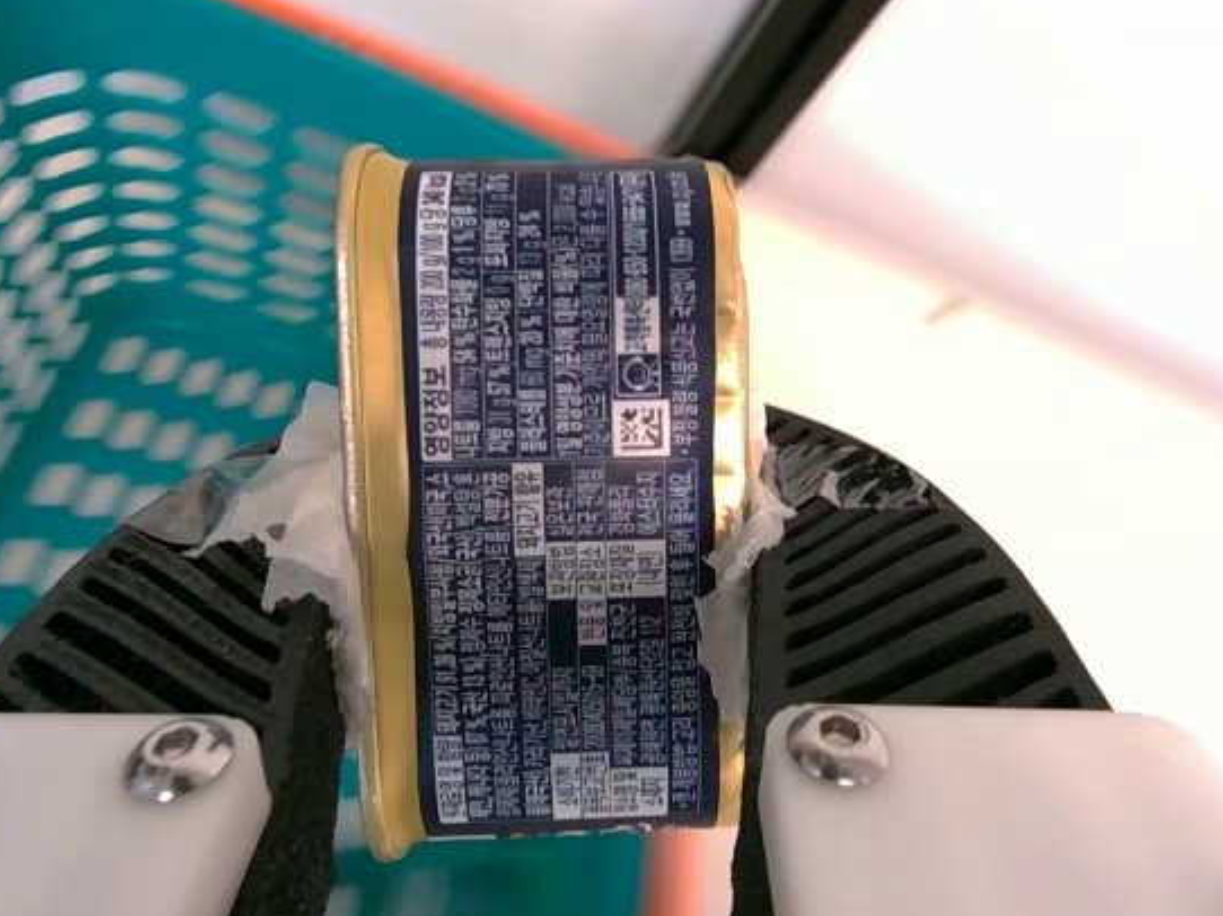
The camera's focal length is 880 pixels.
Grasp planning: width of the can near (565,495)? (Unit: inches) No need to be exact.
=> 2
